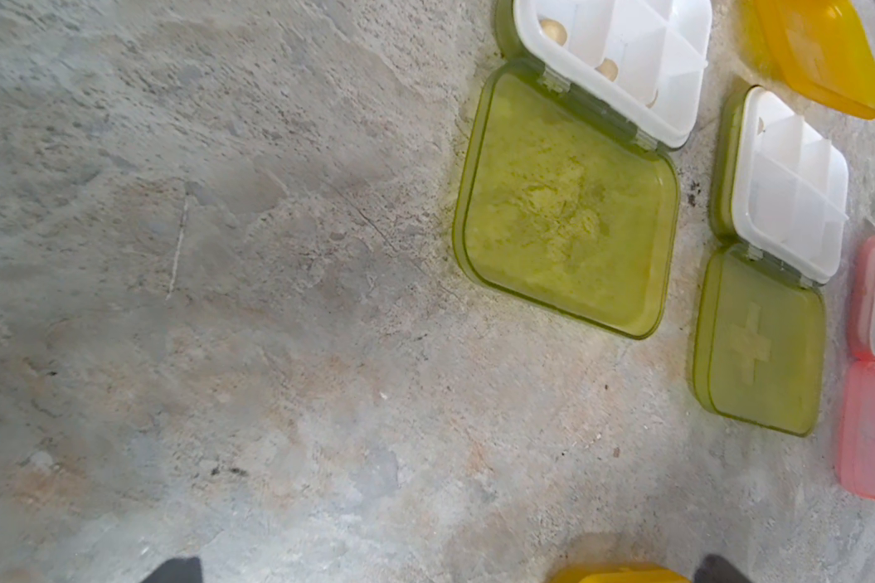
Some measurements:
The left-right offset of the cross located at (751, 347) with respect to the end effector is 5.5 inches to the right.
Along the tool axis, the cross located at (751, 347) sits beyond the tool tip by 5.7 inches.
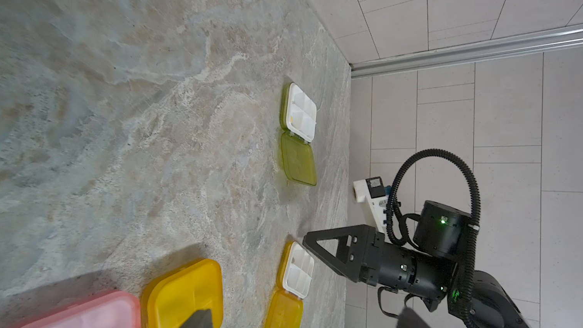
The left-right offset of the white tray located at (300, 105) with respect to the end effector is 0.2 inches to the left.
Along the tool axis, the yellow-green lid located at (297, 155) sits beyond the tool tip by 12.4 inches.
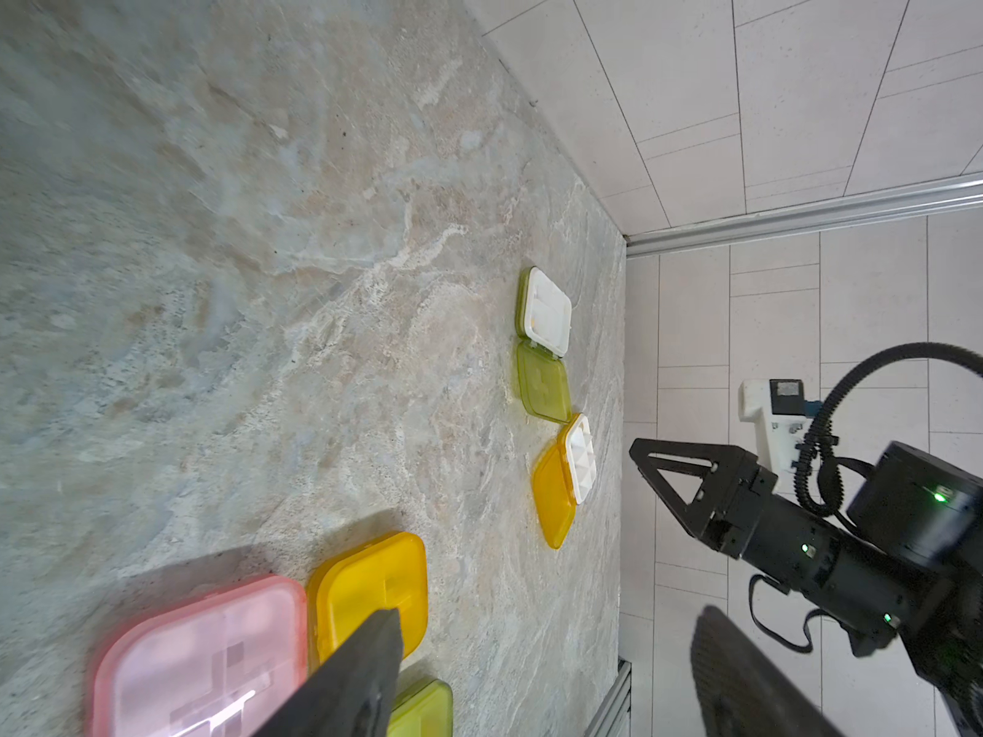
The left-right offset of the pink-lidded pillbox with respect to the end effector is 5.6 inches to the left.
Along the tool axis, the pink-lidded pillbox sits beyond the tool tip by 1.5 inches.
